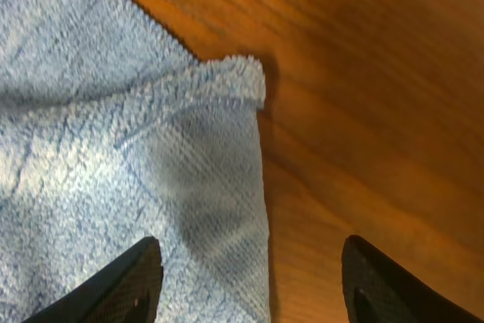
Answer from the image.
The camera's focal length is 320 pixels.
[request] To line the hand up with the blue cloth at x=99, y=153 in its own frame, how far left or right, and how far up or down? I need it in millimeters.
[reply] left by 53, up by 22
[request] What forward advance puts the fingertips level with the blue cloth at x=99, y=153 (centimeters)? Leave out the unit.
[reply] 2.9
